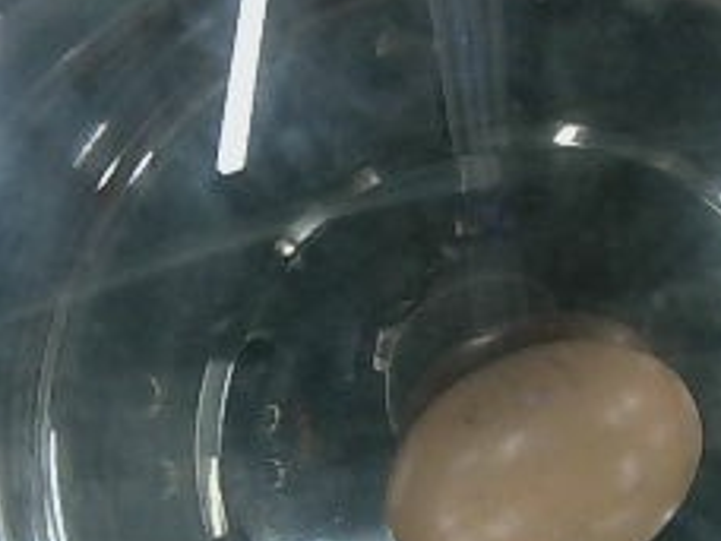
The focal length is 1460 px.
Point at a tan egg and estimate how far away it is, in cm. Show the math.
Pixel: (548, 463)
Endpoints: (389, 478), (701, 445)
Span in pixels = √((701 − 389)² + (478 − 445)²) = 314 px
Physical span ≈ 5.8 cm
Depth = focal length × physical span / span in pixels = 1460 × 5.8 / 314 = 27.0 cm
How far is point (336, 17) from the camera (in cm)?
23.1
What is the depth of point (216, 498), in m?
0.278
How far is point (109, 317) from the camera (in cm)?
25.3
